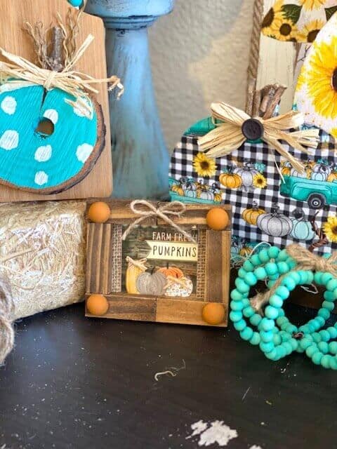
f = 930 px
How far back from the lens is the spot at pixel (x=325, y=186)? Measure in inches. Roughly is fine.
26 inches
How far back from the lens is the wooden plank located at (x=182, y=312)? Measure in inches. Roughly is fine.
26 inches
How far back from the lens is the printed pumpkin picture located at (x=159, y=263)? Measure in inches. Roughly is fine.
27 inches
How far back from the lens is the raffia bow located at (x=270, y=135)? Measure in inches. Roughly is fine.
26 inches
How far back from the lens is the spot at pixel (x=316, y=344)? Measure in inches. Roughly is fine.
25 inches
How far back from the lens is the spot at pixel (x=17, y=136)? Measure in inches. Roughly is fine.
26 inches
